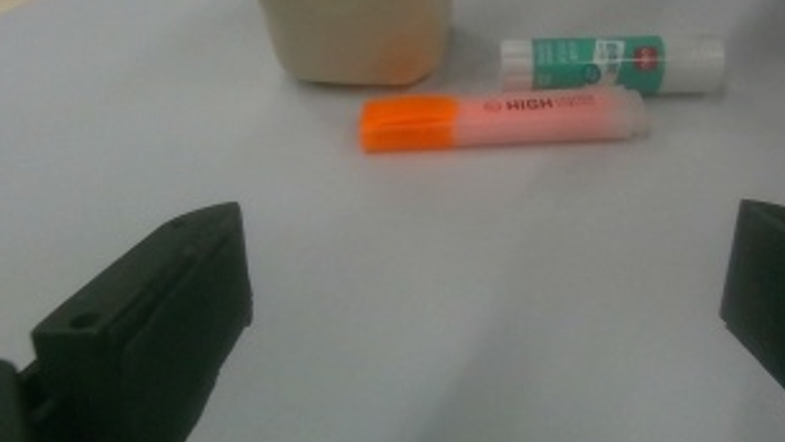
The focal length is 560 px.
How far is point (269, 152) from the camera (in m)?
0.244
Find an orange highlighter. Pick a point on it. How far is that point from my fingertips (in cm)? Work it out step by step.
Where the fingertips would meet: at (480, 228), depth ≈ 11.4 cm
Orange highlighter: at (407, 121), depth ≈ 23.2 cm
Forward = object depth - fingertip depth = 23.2 - 11.4 = 11.8 cm
Right of the fingertips ≈ -2.0 cm
Down from the fingertips ≈ -3.7 cm
Straight-line distance = sqrt(forward^2 + right^2 + down^2) = sqrt(11.8^2 + (-2.0)^2 + (-3.7)^2) = 12.5 cm
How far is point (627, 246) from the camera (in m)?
0.199
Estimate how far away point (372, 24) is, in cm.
23.7
